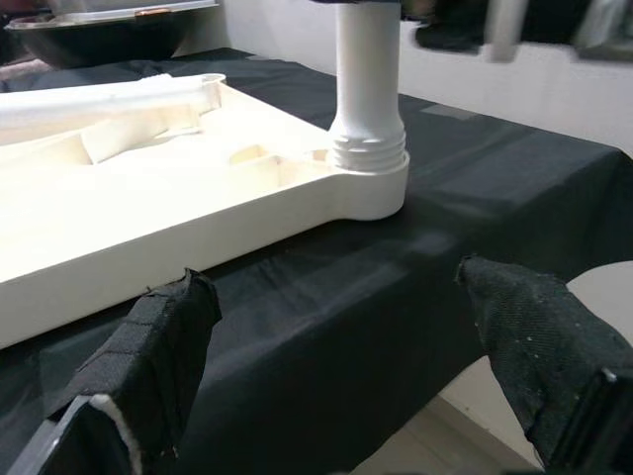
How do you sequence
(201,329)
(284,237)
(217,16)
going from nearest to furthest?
(201,329) → (284,237) → (217,16)

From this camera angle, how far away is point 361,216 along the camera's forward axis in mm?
284

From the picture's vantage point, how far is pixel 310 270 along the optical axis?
0.247m

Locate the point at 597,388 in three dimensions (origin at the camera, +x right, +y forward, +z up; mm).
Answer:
(43, 61, -23)

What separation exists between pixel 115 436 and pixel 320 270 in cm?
18.7

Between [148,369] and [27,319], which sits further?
[27,319]

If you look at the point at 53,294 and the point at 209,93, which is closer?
the point at 53,294

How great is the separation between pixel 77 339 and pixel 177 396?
16.1 cm

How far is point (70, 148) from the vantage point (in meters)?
0.352

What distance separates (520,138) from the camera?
416 millimetres

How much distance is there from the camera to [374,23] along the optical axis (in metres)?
0.227

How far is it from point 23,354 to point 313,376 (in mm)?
145

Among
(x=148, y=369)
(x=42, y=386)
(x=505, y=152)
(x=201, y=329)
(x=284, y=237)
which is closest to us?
(x=148, y=369)

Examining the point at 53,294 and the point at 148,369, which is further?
the point at 53,294

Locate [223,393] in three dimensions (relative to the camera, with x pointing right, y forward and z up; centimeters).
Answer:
(-4.3, 18.3, -7.1)

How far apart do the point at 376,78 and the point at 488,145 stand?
0.207 metres

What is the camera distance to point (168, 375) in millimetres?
73

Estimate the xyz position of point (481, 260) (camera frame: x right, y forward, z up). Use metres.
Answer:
(0.042, 0.103, -0.006)

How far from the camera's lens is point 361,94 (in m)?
0.249

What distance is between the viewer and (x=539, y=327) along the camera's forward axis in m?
0.074

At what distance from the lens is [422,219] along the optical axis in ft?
0.951

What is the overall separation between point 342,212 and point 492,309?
19.7 cm

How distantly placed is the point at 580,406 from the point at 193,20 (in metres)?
0.935
